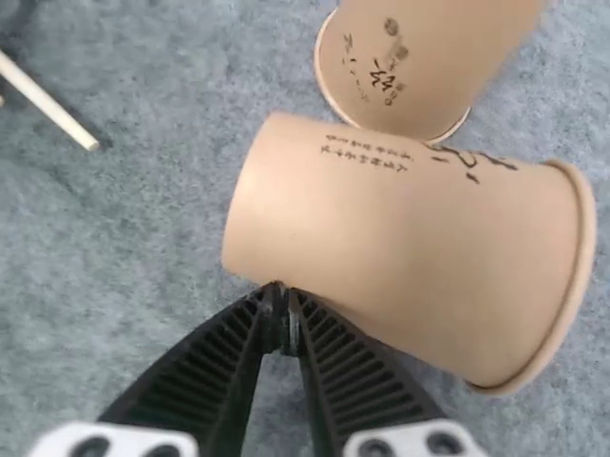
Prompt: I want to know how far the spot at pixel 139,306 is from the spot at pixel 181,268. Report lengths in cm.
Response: 1.8 centimeters.

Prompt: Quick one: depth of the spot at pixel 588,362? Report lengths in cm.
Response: 17.3 centimeters.

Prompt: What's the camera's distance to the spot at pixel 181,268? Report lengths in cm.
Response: 14.9 centimeters.

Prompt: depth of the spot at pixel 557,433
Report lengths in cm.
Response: 16.3 centimeters.

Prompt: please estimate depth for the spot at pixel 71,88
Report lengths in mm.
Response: 157 millimeters.

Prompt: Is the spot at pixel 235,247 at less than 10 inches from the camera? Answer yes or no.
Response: Yes.

